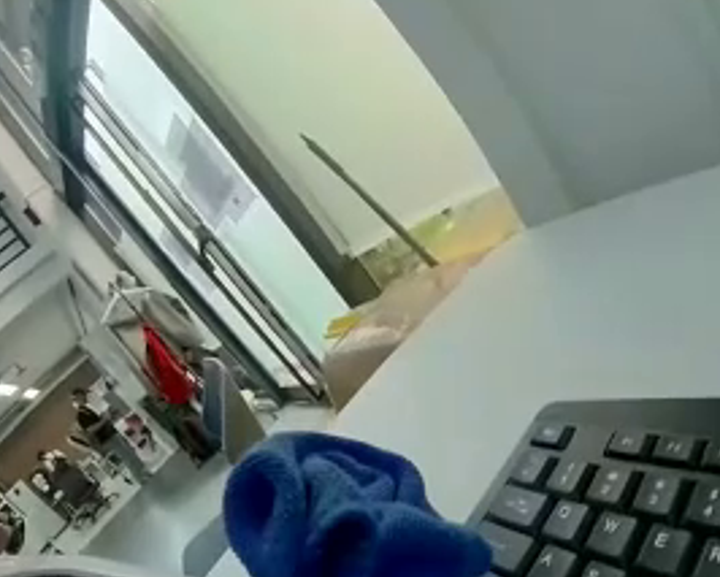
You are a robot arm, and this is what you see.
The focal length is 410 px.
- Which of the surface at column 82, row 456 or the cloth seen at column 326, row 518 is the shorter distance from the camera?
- Looks like the cloth seen at column 326, row 518.
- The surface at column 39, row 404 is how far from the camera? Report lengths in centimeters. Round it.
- I'd say 374 cm.
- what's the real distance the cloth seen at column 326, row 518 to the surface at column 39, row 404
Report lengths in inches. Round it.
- Approximately 207 in.
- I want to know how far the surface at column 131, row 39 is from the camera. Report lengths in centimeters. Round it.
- 156 cm.
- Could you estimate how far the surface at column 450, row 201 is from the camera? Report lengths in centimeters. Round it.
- Maybe 121 cm.
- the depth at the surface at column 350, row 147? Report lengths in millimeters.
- 1314 mm, roughly.
